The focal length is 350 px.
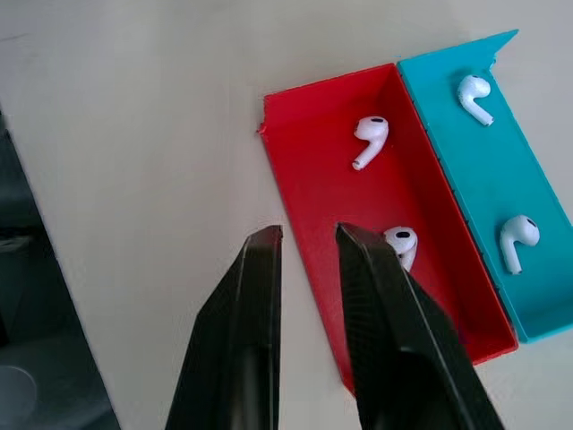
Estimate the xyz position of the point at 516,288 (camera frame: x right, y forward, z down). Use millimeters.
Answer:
(152, 227, 49)

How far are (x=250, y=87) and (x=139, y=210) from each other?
0.119 m

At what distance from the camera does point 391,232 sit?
0.230 meters

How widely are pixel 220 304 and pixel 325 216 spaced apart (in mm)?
176

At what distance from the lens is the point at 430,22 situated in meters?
0.291

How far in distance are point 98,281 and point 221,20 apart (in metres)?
0.213

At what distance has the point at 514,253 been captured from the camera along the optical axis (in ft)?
0.754

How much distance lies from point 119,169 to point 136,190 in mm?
19

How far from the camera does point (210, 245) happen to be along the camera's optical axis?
0.229 metres

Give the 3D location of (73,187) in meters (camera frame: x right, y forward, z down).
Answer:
(-0.137, 0.230, -0.017)

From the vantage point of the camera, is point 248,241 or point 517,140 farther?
point 517,140

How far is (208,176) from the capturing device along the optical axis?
0.791 feet

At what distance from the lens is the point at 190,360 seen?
0.201 ft

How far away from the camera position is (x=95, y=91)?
0.251 m

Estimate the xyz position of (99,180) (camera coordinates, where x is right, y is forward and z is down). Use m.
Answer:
(-0.121, 0.234, -0.022)

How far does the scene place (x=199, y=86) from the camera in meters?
0.258

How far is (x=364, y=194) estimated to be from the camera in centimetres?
24.2

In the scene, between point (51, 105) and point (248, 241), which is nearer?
point (248, 241)

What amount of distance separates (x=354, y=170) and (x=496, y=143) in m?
0.112

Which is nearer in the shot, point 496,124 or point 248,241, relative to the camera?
point 248,241

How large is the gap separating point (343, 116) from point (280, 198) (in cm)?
7.7
